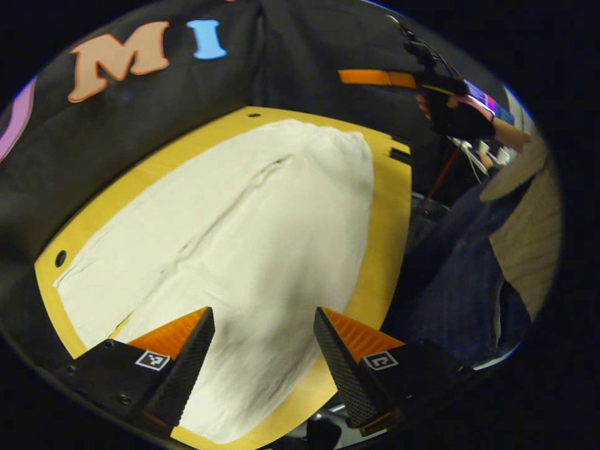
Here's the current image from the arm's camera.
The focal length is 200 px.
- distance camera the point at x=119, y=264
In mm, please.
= 223
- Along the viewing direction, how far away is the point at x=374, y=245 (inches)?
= 12.0
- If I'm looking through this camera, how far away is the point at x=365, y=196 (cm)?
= 37.1
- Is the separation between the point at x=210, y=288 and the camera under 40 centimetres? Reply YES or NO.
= YES
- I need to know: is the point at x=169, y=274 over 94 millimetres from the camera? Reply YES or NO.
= YES
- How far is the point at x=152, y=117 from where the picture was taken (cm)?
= 36.4
